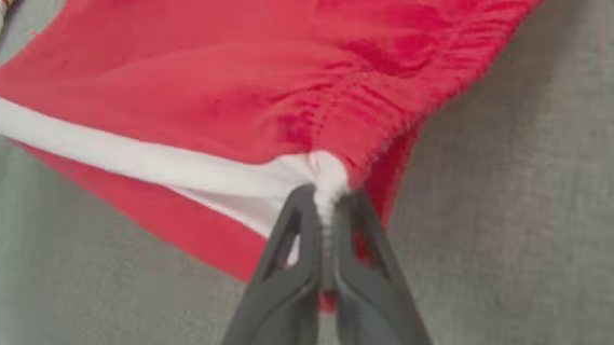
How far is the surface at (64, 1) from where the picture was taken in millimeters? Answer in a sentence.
In this image, the depth of the surface at (64, 1) is roughly 389 millimeters.
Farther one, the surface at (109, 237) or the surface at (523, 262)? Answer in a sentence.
Between the surface at (109, 237) and the surface at (523, 262), the greater distance from the camera belongs to the surface at (109, 237).
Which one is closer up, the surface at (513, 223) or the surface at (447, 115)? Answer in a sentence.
In this photo, of the surface at (513, 223) and the surface at (447, 115), the one closer to the camera is the surface at (513, 223).
